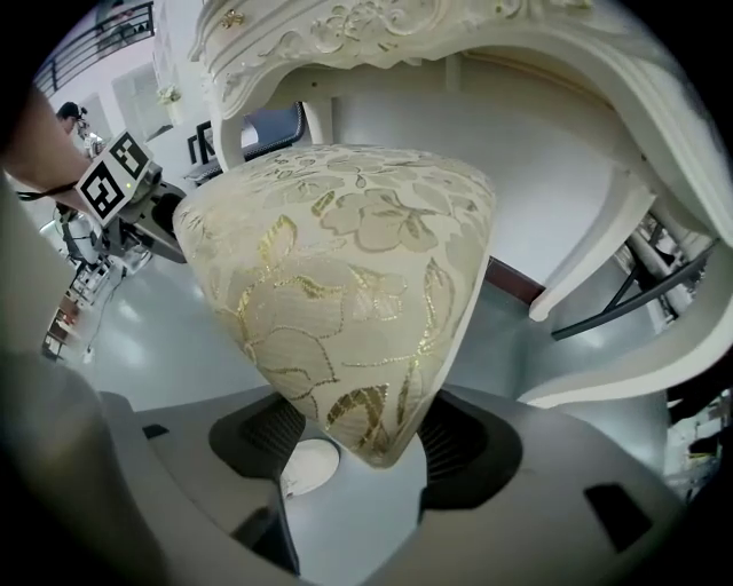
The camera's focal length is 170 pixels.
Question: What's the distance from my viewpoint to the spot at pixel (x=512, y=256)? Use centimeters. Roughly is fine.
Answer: About 46 cm

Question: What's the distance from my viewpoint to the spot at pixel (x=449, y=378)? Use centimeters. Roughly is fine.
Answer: About 36 cm

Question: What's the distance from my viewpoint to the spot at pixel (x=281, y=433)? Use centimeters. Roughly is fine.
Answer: About 6 cm

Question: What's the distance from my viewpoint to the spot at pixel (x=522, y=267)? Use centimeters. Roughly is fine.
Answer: About 45 cm

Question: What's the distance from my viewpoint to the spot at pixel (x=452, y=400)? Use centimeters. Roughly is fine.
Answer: About 6 cm

